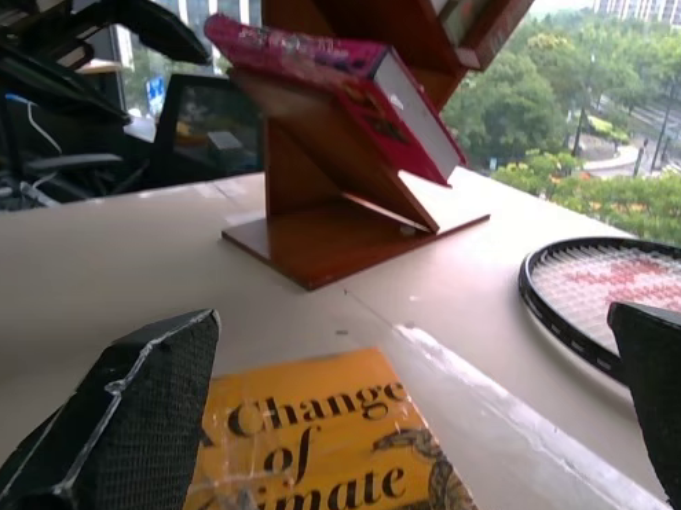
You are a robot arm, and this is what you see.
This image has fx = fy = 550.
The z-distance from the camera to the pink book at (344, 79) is 382 mm.
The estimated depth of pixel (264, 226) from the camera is 591 mm.
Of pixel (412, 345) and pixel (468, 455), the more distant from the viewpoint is pixel (412, 345).
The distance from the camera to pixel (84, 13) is 350 mm.
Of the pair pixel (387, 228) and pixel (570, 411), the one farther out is pixel (387, 228).
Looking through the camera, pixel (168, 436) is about 78 mm away.
